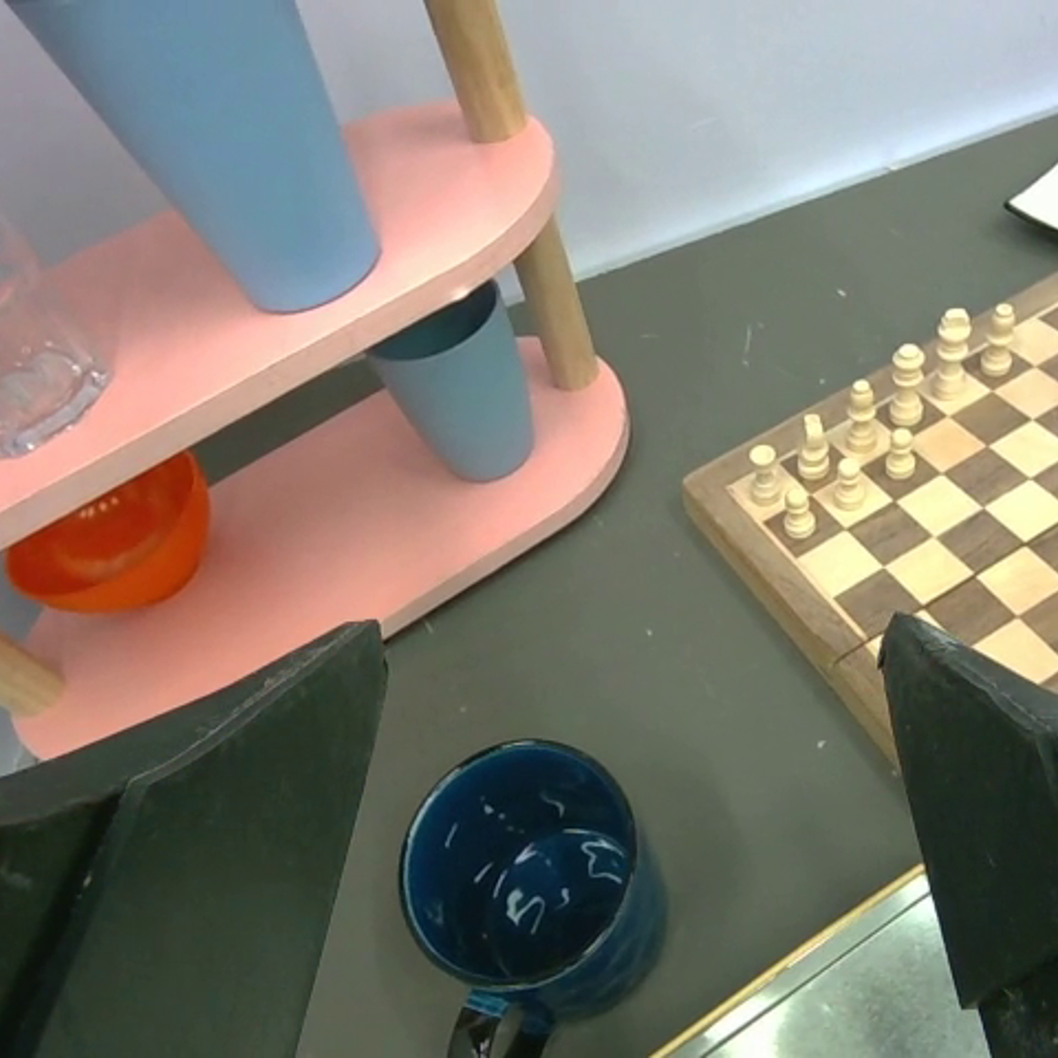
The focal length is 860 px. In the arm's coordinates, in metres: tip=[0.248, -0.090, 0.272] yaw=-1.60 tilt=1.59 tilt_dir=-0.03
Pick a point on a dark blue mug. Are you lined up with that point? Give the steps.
Dark blue mug: at (532, 893)
Going straight down, the gripper lands at: (756, 980)
Gap right in the picture ≈ -0.094 m
Gap up in the picture ≈ 0.042 m
Picture right, in the arm's axes = (cos(yaw), sin(yaw)) = (cos(-1.60), sin(-1.60)) = (-0.029, -1.000)
Picture up, in the arm's axes = (-sin(yaw), cos(yaw)) = (1.000, -0.029)
Move = gap right × picture right + gap up × picture up = -0.094 × (-0.029, -1.000) + 0.042 × (1.000, -0.029) = (0.045, 0.093) m
Goal = tip + move = (0.248, -0.090) + (0.045, 0.093) = (0.293, 0.003) m
Length of the move = √(0.045² + 0.093²) = 0.103 m
Lined up (within 0.02 m)? 0.103 ≥ 0.02, so no
